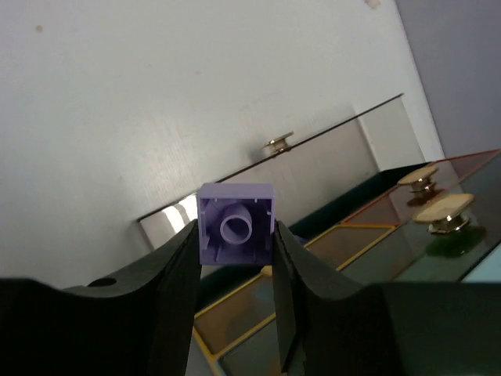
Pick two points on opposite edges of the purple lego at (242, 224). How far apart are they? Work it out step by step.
Real span ≈ 3.2 cm
Edges: (199, 224), (273, 224)
Apparent span = 273 − 199 = 74 px
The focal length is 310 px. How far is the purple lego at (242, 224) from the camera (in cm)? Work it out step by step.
Distance = focal length × real span / apparent span = 310 × 3.2 / 74 = 13.4 cm
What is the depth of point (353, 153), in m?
0.421
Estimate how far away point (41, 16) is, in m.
0.288
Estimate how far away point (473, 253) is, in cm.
15.9
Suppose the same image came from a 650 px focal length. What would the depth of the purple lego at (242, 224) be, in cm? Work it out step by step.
Distance = focal length × real span / apparent span = 650 × 3.2 / 74 = 28.1 cm
